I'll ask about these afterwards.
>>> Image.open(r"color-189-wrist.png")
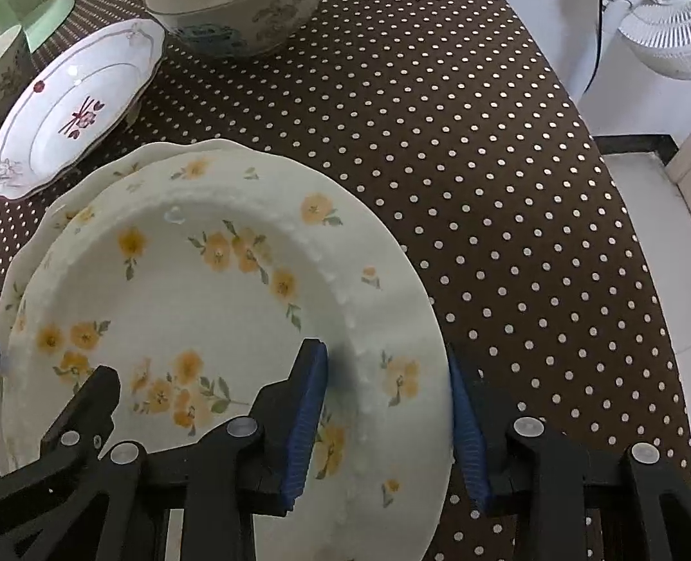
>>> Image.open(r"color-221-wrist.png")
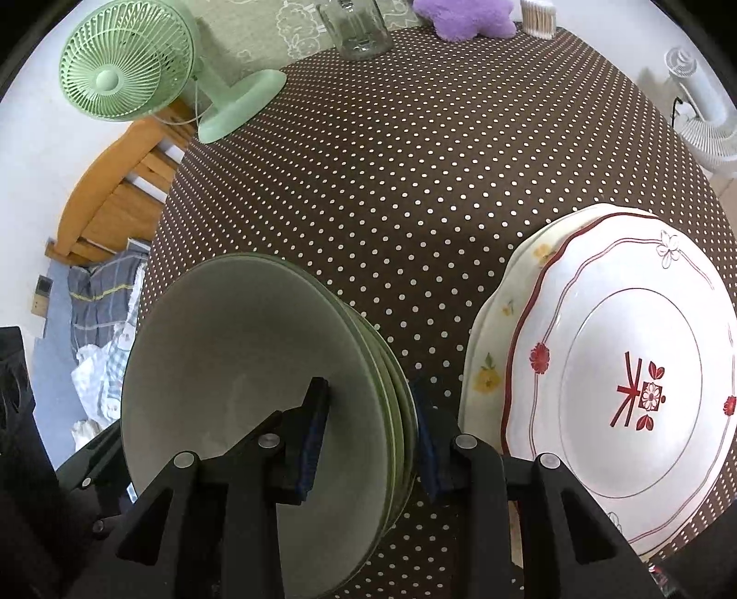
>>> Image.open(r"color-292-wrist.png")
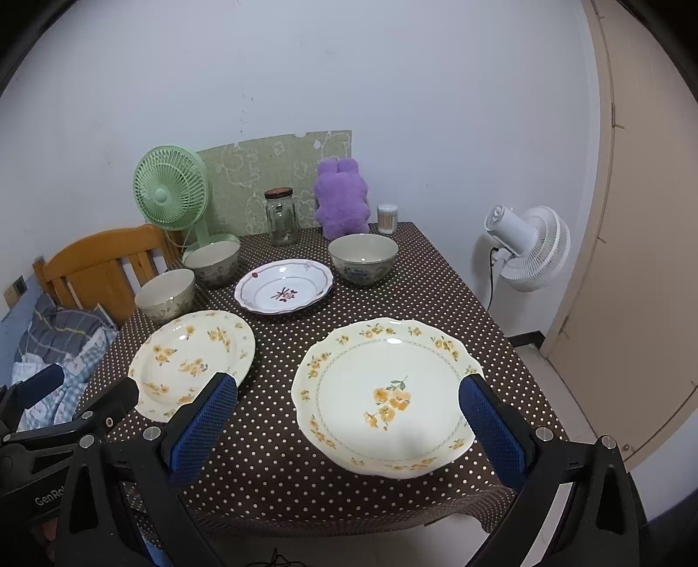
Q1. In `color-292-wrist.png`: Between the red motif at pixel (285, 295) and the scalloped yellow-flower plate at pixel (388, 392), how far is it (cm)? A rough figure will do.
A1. 26

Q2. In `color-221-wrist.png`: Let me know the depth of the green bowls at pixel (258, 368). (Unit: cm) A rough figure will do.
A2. 12

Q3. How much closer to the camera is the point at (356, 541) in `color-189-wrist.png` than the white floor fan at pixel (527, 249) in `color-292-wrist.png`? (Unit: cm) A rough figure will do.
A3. 56

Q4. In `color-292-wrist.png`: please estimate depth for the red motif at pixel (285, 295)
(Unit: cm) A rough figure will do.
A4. 47

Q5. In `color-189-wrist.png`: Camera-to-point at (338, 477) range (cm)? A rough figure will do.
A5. 10

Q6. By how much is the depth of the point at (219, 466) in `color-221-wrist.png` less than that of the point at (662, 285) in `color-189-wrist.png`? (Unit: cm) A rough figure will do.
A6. 76

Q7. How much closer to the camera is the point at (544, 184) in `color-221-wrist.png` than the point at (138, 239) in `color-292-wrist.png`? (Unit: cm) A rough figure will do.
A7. 51

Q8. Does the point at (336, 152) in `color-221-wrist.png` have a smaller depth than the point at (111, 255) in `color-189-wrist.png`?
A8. No

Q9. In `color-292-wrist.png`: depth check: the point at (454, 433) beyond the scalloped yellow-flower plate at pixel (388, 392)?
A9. No

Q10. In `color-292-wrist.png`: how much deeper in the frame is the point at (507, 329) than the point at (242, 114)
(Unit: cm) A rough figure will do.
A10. 60

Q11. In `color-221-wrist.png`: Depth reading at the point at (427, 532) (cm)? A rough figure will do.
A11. 13

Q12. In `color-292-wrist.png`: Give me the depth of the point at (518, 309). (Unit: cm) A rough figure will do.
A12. 109

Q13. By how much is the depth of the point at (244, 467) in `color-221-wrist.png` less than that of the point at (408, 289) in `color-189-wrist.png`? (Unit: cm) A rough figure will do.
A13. 5

